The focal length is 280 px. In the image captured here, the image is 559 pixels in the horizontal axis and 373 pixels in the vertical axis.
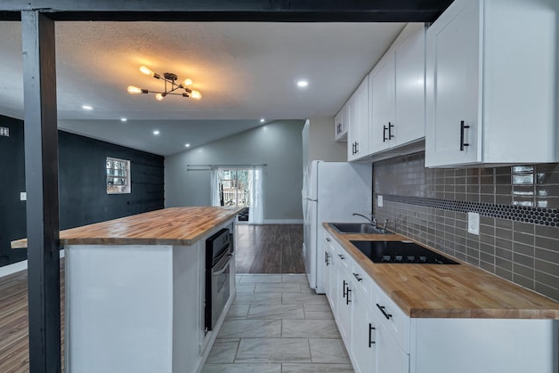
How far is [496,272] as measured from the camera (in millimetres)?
1329

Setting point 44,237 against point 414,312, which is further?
point 44,237

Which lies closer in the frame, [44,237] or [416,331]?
[416,331]

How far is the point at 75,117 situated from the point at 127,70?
2.20m

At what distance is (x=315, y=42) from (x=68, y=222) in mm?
5475

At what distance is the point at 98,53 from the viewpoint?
2.03m

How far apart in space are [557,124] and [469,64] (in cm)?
39

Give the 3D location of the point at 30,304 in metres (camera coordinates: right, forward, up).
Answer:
(-1.15, 1.28, -0.55)

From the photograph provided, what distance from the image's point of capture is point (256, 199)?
921 cm

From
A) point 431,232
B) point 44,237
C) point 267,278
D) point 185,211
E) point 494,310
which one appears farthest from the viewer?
point 267,278

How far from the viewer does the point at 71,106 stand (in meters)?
3.38

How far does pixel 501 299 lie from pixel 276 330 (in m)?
1.87

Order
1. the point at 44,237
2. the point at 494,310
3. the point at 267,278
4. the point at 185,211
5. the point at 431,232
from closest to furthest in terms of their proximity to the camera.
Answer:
the point at 494,310, the point at 44,237, the point at 431,232, the point at 185,211, the point at 267,278

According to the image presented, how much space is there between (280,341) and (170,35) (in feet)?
7.99

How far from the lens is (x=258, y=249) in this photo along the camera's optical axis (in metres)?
5.55

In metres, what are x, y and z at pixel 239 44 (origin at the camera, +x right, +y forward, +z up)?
(-0.27, 1.88, 0.97)

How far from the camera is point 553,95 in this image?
3.36 ft

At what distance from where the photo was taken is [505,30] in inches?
40.2

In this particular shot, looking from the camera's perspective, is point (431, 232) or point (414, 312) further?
point (431, 232)

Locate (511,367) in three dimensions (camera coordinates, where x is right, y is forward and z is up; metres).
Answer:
(0.87, 1.02, -0.68)

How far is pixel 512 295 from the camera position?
111cm

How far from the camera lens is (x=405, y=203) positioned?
7.52ft

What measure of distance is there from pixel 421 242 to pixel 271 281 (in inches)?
85.7
